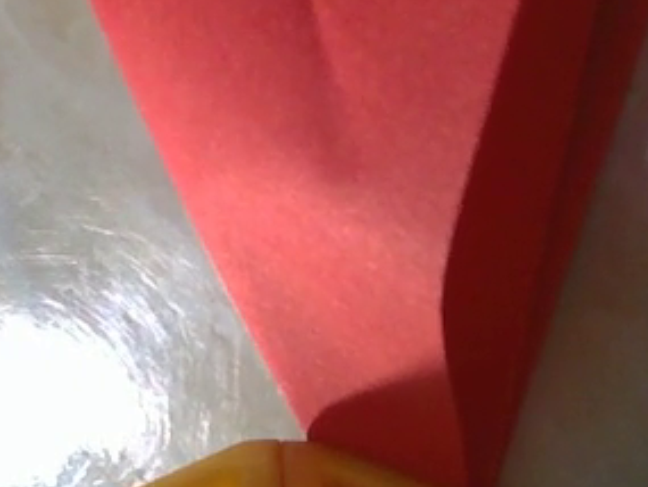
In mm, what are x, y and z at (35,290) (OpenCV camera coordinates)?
(-41, 7, 127)

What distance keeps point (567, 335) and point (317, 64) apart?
2.9 centimetres

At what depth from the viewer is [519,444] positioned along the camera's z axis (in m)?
0.08

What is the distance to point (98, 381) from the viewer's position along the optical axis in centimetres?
12.3

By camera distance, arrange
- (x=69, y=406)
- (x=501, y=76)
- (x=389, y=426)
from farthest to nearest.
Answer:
1. (x=69, y=406)
2. (x=389, y=426)
3. (x=501, y=76)

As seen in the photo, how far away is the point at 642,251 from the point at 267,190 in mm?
35

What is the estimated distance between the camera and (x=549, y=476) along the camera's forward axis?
3.10 inches

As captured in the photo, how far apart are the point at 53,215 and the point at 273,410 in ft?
0.14

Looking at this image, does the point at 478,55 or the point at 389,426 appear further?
the point at 389,426

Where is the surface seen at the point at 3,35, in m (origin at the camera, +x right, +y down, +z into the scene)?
(-0.041, -0.027, 0.110)

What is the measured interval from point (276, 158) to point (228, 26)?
0.50 inches

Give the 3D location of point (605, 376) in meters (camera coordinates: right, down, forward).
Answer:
(0.022, 0.010, 0.071)

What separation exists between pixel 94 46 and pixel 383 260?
0.146 ft

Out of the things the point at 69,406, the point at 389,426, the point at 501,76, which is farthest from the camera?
the point at 69,406

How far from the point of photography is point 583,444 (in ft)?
0.25

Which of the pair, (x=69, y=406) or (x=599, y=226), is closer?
(x=599, y=226)

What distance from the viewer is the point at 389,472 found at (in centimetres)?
8.6

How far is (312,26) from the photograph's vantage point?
0.07m

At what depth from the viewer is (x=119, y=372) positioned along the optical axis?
119 mm

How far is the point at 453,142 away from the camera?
6.8 cm

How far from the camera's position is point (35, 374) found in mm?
135

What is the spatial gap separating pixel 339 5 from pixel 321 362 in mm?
37
